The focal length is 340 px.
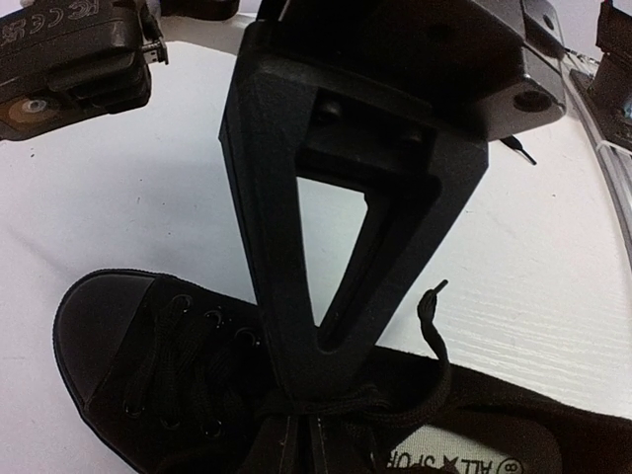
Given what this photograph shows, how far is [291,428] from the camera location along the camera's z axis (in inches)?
2.68

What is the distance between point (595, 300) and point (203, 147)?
1.038 feet

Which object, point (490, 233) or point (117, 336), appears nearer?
point (117, 336)

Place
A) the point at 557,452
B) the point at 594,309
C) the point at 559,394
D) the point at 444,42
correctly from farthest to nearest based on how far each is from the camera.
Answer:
the point at 594,309 → the point at 559,394 → the point at 557,452 → the point at 444,42

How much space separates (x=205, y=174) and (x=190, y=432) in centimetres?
18.8

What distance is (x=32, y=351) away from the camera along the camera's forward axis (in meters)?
0.15

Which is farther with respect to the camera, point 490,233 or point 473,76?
point 490,233

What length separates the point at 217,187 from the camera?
23.4cm

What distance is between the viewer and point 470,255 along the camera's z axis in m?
0.19

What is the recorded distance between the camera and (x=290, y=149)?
6.4 cm

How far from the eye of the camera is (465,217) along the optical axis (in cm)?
20.7

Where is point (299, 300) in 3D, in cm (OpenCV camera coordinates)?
(-0.2, 1.5, 7.3)

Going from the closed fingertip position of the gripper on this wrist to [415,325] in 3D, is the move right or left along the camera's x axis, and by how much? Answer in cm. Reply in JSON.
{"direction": "right", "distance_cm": 5.5}

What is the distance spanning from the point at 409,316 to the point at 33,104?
0.594 ft

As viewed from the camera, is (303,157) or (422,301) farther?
(422,301)

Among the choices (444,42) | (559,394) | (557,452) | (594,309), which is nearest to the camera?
(444,42)

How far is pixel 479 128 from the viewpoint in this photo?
0.07 m

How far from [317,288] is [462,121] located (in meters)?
0.13

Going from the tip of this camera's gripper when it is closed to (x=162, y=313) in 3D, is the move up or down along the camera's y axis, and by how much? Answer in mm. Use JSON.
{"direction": "up", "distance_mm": 20}

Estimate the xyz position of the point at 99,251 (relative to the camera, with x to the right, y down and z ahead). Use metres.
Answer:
(-0.143, 0.014, 0.201)

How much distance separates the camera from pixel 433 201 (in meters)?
0.08

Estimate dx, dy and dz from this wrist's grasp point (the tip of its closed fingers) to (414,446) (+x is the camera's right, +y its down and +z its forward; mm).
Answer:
(41, 33, 15)

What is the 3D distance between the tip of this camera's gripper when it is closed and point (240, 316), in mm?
43

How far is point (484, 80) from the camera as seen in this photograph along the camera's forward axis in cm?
6.2

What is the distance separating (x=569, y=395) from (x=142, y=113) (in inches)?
16.84

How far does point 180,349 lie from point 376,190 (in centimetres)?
8.8

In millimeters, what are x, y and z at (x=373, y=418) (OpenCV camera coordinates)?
(16, 46, 73)
